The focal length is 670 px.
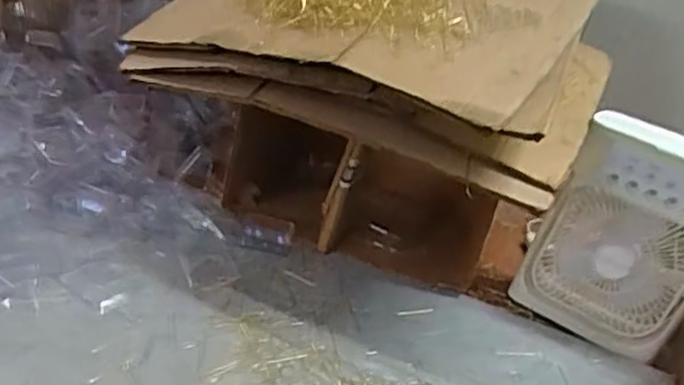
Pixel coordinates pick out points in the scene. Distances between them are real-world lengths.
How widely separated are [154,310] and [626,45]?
32.59 inches

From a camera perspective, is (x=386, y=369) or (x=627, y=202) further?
(x=627, y=202)

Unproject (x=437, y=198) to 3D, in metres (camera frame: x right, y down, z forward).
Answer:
(0.135, 0.012, 1.041)

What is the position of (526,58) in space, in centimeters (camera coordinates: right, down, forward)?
(19.0, -13.8, 78.4)

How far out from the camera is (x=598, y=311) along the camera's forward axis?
91.1 centimetres

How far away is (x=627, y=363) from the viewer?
0.867 m

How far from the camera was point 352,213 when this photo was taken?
3.510ft

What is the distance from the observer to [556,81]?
0.786 metres

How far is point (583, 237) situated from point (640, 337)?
140 millimetres

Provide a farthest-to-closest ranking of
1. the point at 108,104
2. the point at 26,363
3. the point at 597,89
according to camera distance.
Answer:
the point at 108,104 → the point at 597,89 → the point at 26,363

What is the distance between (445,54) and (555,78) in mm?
122

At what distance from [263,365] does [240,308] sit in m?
0.099

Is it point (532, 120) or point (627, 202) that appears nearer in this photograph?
point (532, 120)

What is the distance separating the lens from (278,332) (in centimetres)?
78.4

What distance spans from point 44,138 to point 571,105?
72.2 centimetres

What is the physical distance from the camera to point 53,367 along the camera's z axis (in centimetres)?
65.1

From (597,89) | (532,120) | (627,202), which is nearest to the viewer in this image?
(532,120)

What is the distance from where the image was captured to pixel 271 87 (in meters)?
0.777

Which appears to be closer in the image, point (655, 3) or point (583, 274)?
point (583, 274)

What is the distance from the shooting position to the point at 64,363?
65.6 cm

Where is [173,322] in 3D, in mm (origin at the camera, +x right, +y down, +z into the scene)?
(-196, 151, 752)

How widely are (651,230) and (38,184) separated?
76.5 centimetres

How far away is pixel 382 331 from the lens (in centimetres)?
82.9
